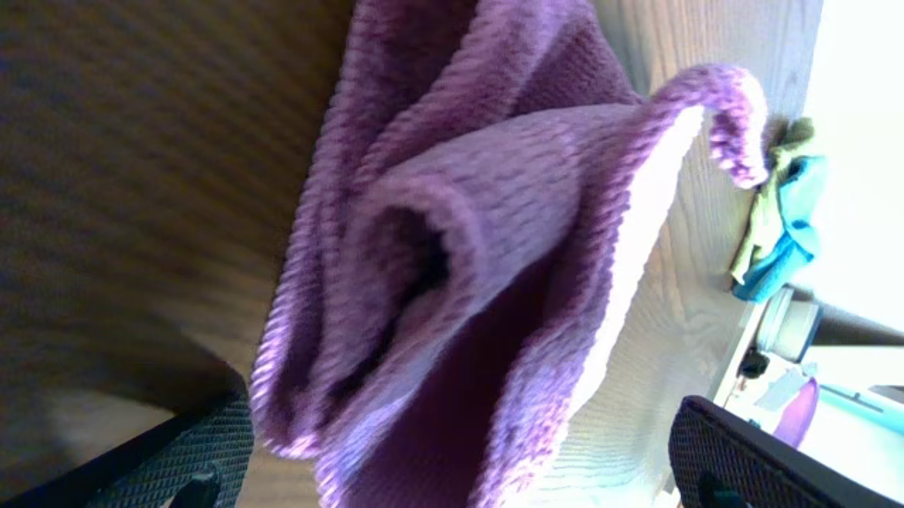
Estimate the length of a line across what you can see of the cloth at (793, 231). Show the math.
Physical size ≈ 18.2 cm
Opposite edges: (760, 303), (826, 162)
Size in the image = sqrt((826 - 760)^2 + (303 - 162)^2) = 156 px
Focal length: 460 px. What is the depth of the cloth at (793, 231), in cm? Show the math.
Depth = focal length * physical size / size in the image = 460 * 18.2 / 156 = 53.7 cm
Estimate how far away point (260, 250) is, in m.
0.090
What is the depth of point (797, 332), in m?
1.142
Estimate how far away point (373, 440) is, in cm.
8.5
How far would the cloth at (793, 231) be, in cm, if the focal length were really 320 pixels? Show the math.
Depth = focal length * physical size / size in the image = 320 * 18.2 / 156 = 37.3 cm
